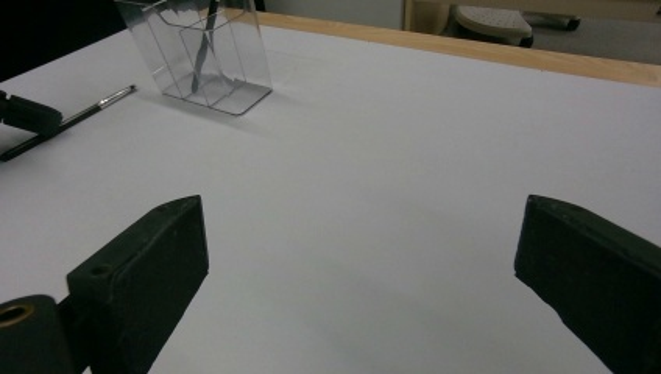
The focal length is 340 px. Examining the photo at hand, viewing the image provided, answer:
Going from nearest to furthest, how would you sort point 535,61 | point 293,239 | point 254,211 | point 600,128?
1. point 293,239
2. point 254,211
3. point 600,128
4. point 535,61

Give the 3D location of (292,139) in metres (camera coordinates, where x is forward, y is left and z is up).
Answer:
(0.306, 0.034, 0.042)

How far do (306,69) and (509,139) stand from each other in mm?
234

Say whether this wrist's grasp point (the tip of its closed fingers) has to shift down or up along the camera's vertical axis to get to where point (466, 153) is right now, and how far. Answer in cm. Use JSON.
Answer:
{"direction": "up", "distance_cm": 3.3}

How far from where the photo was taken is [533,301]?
0.604ft

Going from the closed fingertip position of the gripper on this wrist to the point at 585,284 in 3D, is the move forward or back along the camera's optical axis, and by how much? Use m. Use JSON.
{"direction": "back", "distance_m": 0.037}

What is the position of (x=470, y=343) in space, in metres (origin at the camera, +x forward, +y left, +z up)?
(0.172, -0.071, -0.080)

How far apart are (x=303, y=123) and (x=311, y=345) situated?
0.664ft

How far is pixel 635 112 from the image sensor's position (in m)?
0.289

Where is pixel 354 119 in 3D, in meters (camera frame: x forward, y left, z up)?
(0.319, -0.023, 0.063)

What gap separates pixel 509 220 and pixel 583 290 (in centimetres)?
16.0

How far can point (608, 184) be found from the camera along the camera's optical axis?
0.237 meters

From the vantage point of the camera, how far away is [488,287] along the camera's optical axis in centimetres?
19.2

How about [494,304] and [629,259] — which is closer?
[629,259]

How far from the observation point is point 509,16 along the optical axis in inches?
64.97

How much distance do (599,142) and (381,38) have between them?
1.038 feet

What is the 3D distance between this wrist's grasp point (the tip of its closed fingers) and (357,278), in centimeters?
10.4

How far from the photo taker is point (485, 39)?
174.7cm

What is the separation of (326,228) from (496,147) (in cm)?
15.6

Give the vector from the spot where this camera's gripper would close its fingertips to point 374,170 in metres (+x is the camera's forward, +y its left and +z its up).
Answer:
(0.156, -0.027, 0.019)

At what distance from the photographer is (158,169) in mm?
293

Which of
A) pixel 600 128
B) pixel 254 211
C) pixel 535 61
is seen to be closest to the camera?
pixel 254 211

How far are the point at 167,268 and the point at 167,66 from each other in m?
0.332

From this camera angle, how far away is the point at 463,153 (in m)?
0.272

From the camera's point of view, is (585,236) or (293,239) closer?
(585,236)

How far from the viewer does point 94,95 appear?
0.402 meters

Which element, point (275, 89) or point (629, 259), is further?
point (275, 89)
